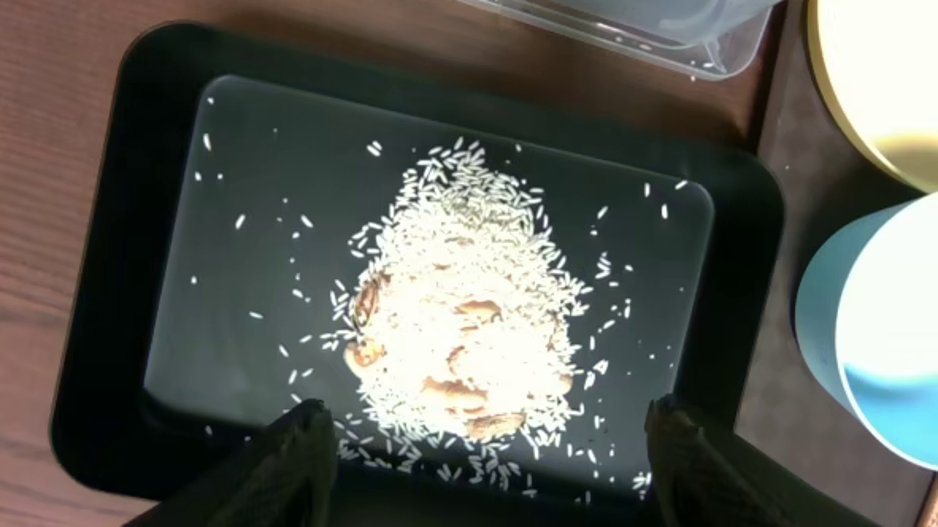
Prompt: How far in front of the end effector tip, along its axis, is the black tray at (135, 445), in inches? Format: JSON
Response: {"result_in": 3.7}

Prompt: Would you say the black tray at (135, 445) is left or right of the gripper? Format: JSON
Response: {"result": "left"}

